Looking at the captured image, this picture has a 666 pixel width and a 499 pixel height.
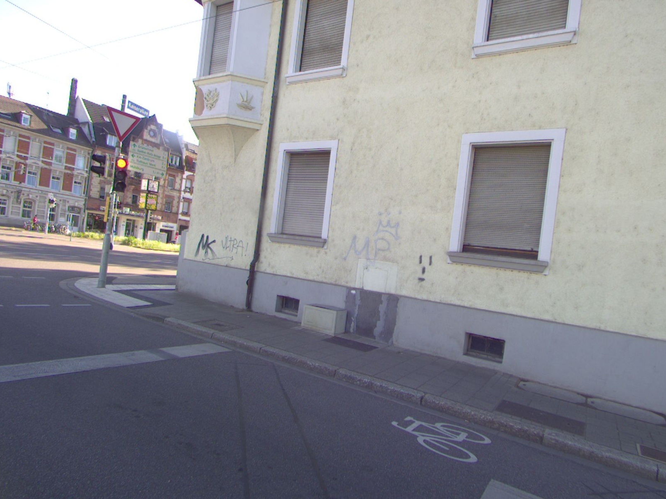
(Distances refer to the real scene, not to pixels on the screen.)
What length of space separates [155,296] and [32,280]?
11.2 feet

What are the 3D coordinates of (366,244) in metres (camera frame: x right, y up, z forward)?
(0.64, 0.09, 7.65)

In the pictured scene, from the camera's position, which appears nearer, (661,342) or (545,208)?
(661,342)

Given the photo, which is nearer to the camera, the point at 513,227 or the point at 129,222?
the point at 513,227

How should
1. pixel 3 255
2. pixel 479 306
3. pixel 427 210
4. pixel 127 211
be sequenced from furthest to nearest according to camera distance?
pixel 127 211 > pixel 3 255 > pixel 427 210 > pixel 479 306

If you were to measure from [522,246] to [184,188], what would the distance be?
6820 cm

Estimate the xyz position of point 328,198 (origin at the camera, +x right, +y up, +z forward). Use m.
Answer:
(-0.09, 0.98, 8.19)

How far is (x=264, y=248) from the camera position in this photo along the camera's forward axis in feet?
29.8

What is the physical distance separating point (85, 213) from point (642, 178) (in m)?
62.9

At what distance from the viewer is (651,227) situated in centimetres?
530

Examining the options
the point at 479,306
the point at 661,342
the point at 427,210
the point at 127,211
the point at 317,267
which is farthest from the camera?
the point at 127,211

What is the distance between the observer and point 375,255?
24.7 feet

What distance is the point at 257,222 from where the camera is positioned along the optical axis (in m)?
9.28

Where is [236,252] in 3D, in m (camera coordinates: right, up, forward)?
(-2.22, -0.07, 9.56)

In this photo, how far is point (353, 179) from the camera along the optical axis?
7.90 metres

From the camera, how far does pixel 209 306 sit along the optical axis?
9151mm

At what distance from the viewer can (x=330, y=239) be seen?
8.11 metres

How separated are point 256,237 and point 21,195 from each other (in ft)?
178

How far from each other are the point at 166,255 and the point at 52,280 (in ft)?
59.9

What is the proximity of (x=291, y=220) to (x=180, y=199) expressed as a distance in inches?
2511

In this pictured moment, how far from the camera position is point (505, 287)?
6.24 metres

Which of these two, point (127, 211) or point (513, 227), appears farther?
point (127, 211)

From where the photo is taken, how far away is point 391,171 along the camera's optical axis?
24.5ft
